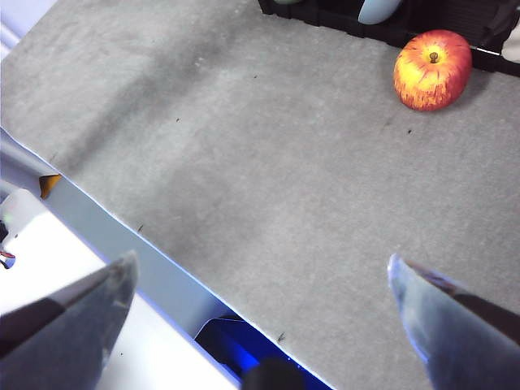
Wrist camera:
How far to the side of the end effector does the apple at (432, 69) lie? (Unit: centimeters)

right: 15.3

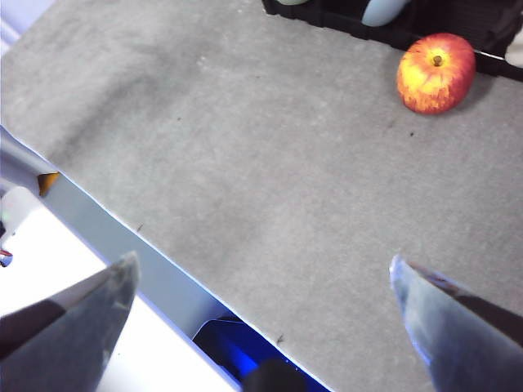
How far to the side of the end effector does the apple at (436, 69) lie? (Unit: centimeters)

right: 15.5

